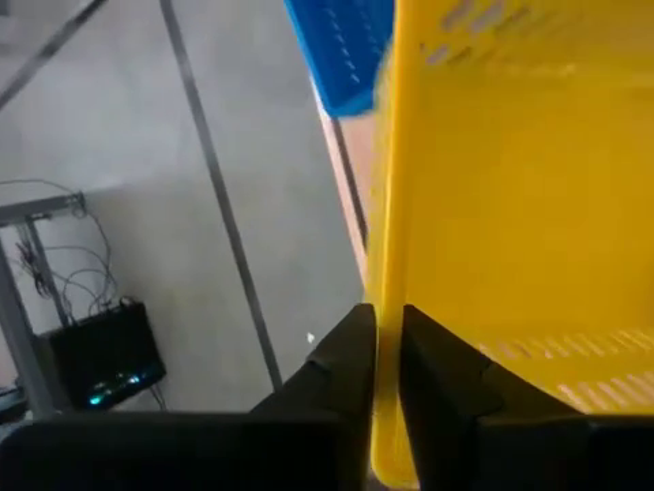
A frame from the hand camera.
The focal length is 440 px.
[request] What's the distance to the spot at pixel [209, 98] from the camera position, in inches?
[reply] The camera is 64.9 in from the spot at pixel [209, 98].
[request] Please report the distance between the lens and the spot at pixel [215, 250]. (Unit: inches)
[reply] The depth is 74.1 in.
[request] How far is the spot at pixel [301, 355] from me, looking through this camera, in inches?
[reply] It's roughly 67.7 in from the lens.
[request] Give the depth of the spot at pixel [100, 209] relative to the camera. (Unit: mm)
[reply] I'd say 2433 mm.
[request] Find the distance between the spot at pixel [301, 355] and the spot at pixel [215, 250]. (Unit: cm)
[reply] Approximately 57.1 cm.
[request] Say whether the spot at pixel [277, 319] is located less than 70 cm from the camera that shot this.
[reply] no
